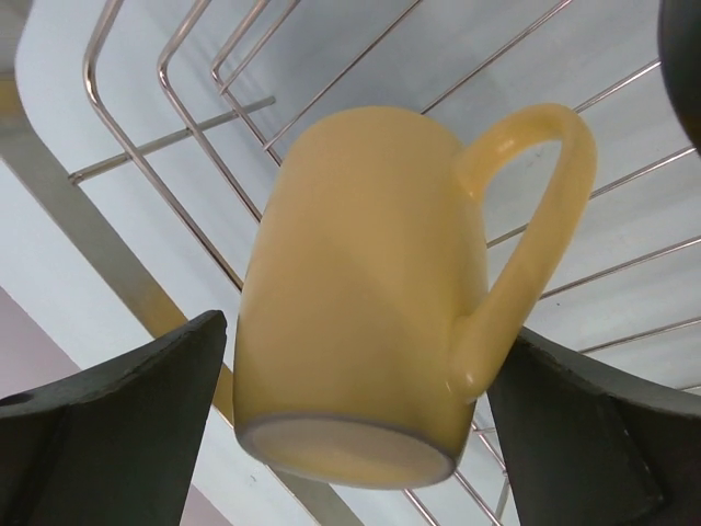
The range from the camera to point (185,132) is 17.3 centimeters.
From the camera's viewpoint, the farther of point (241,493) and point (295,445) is point (241,493).
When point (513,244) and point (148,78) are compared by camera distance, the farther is point (148,78).
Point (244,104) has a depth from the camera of 21.1 centimeters.
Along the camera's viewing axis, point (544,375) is 9.2 centimeters out.
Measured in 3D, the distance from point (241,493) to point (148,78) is 37.8 centimeters.
